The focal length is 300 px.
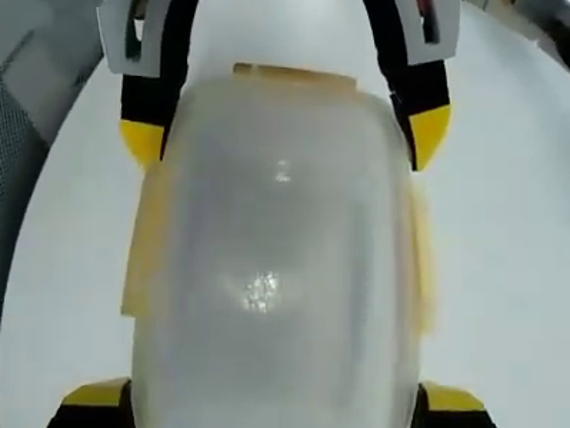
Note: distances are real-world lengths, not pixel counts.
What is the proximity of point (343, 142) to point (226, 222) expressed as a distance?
0.065m

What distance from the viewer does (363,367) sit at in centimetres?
10.9

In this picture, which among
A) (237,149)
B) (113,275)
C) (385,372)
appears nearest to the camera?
(385,372)

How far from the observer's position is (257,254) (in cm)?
12.2

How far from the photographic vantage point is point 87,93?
216 mm

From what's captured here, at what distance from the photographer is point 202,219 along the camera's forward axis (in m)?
0.125

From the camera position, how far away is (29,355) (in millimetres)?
134

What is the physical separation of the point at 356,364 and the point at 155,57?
139 millimetres

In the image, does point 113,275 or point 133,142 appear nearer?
point 133,142

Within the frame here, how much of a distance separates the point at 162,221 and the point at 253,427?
9.5cm

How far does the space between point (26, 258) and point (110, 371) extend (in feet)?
0.353

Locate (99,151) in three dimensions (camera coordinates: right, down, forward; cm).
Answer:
(-13.8, -5.2, 19.5)

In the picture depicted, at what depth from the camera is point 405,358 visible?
0.112m

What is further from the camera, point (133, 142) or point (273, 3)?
point (273, 3)

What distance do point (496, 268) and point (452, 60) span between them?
0.814ft

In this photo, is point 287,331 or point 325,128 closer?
point 287,331

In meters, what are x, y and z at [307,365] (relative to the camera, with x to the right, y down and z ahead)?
(0.010, 0.059, 0.108)

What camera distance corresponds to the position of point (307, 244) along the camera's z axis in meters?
0.124

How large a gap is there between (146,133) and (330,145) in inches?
3.19

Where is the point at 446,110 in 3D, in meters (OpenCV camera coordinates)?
(0.067, -0.044, 0.108)

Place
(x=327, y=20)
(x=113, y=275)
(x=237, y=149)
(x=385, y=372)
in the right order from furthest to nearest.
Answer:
(x=327, y=20), (x=113, y=275), (x=237, y=149), (x=385, y=372)

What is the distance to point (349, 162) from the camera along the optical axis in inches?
5.33

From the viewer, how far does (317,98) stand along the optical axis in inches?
5.46
